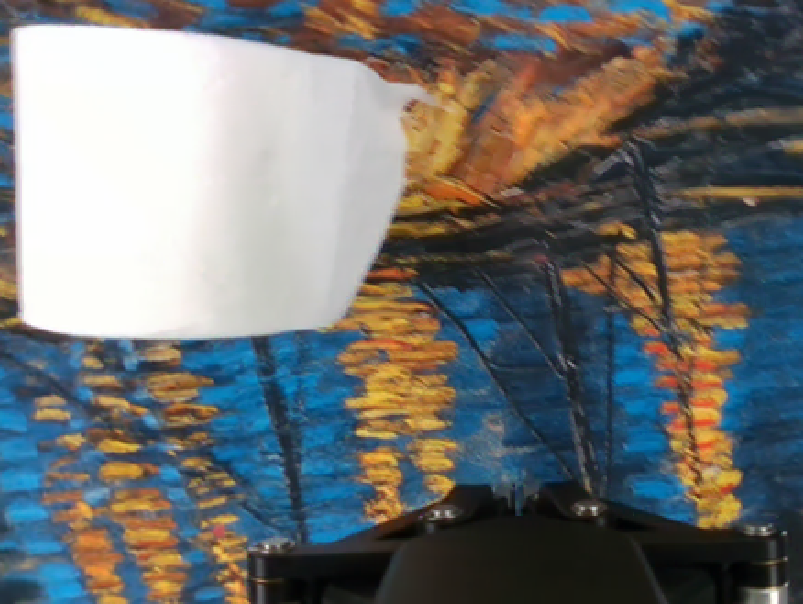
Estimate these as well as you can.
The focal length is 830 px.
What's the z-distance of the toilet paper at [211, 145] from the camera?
~29.5 centimetres
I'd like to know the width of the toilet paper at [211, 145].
~10.5 centimetres
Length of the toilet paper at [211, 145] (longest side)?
~14.9 centimetres
